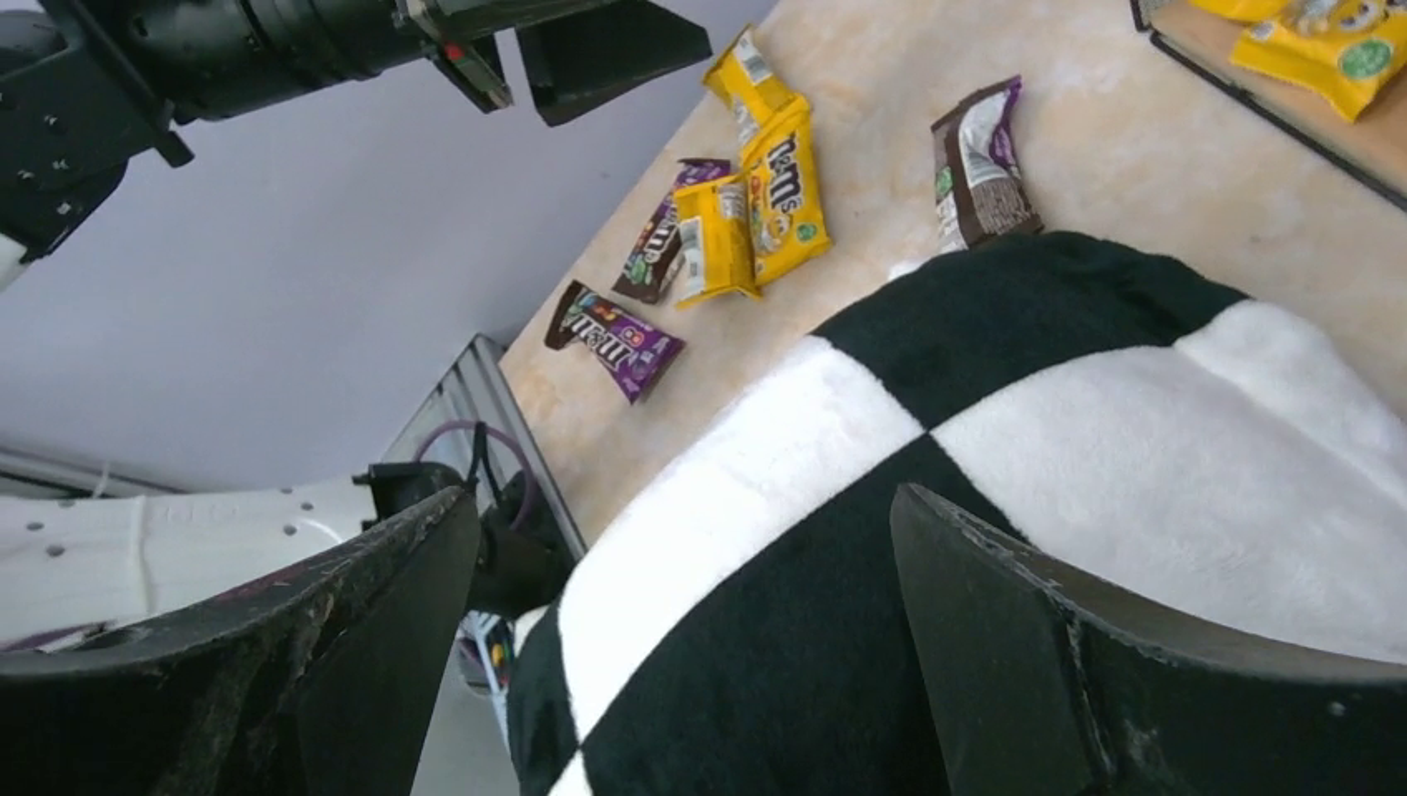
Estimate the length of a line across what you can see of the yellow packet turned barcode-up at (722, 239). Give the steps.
Actual span ≈ 5.1 cm
Edge pixels: (681, 245), (746, 236)
Span in the image = √((746 − 681)² + (245 − 236)²) = 66 px
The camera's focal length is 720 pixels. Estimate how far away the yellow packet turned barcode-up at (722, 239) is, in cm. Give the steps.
Distance from the camera = focal length × actual span / span in the image = 720 × 5.1 / 66 = 55.6 cm
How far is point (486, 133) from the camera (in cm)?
64.5
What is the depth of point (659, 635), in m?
0.240
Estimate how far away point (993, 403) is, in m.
0.226
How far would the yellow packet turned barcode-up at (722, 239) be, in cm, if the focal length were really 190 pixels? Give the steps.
Distance from the camera = focal length × actual span / span in the image = 190 × 5.1 / 66 = 14.7 cm
